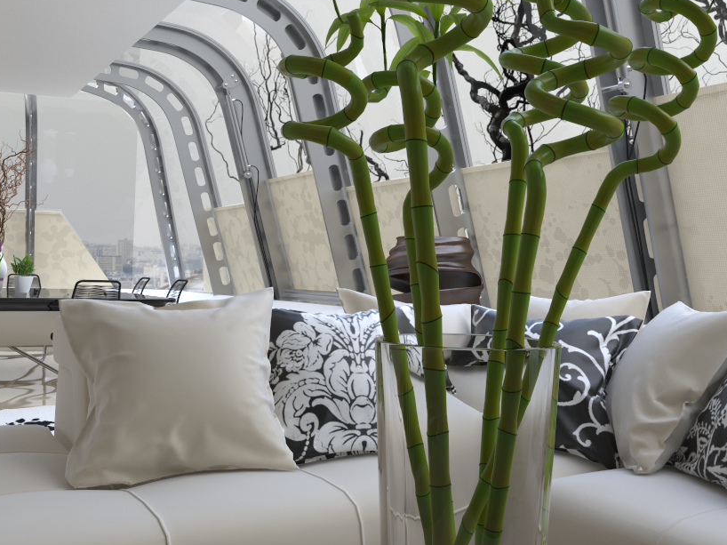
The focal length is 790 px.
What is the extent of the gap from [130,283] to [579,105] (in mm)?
10718

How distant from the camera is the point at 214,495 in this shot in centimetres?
187

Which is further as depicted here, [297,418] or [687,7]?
[297,418]

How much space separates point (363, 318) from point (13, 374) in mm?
5984

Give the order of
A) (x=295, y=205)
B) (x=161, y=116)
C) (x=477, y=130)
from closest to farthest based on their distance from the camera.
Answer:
(x=477, y=130)
(x=295, y=205)
(x=161, y=116)

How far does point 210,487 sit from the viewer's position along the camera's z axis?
1931 mm

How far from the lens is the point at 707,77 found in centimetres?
363

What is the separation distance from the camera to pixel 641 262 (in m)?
3.92

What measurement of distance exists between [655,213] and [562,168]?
2.41 feet

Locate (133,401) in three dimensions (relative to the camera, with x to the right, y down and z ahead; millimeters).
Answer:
(-582, 327, 2034)

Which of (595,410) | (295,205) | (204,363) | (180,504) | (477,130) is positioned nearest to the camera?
(180,504)

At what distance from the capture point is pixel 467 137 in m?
5.19

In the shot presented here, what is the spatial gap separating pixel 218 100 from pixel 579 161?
5048mm

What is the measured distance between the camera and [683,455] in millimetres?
2164

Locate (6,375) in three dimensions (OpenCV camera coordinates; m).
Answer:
(-3.27, 0.94, 7.38)

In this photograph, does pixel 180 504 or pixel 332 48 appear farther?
pixel 332 48

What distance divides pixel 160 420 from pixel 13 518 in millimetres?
430

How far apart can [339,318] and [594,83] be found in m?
2.48

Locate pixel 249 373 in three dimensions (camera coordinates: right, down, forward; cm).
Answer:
(-31, 27, 216)

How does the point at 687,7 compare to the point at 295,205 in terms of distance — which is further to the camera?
the point at 295,205

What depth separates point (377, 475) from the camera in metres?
2.09

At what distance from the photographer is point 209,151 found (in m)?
9.04

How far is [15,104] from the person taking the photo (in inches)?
385
